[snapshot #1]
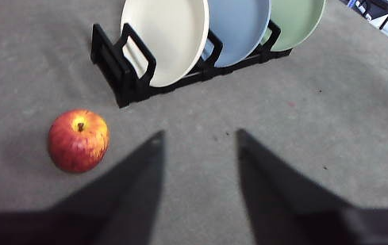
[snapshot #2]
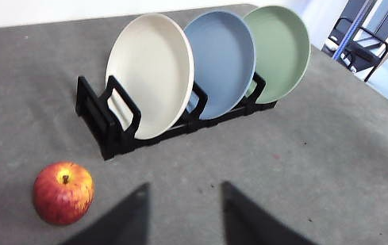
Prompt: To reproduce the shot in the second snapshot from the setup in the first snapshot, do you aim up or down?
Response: up

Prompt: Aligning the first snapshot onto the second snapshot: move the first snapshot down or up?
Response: down

